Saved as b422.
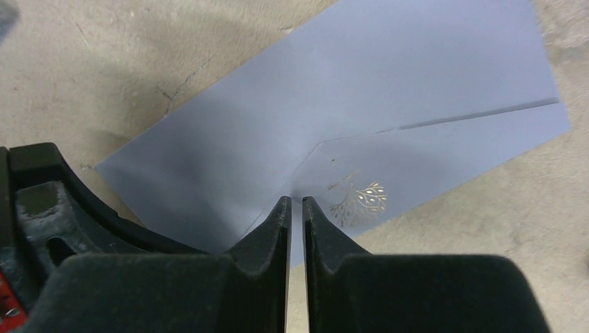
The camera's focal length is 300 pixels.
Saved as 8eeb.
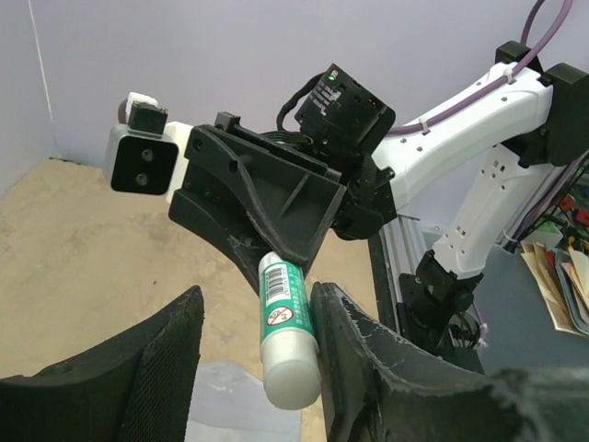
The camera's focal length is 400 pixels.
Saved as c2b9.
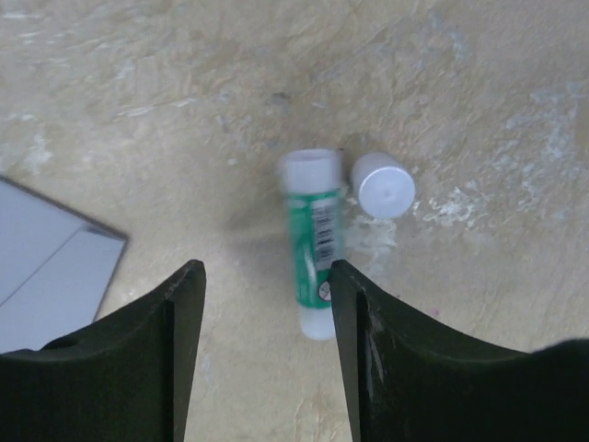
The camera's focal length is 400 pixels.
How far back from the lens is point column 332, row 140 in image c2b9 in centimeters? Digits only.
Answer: 15.3
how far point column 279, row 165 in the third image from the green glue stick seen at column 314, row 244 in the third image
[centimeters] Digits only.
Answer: 3.4
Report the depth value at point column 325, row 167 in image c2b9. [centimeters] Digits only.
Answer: 14.1
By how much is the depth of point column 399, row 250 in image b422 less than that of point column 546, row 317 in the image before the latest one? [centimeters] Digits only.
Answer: 57.5
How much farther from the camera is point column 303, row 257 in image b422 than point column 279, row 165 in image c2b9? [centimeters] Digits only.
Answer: 2.4
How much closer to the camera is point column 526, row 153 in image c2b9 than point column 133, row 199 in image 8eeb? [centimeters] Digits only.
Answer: 62.1
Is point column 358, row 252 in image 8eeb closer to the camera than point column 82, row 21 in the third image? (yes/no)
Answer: no
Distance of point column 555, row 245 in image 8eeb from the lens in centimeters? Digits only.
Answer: 92.8
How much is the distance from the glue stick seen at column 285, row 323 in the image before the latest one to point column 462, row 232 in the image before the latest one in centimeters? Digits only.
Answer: 48.6
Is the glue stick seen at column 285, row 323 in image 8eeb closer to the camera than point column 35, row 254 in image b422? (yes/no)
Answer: no
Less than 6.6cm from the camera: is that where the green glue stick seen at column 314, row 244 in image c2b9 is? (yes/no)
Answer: no
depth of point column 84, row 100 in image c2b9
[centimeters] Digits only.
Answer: 14.6
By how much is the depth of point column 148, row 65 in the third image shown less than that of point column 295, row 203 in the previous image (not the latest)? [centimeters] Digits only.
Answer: 7.6
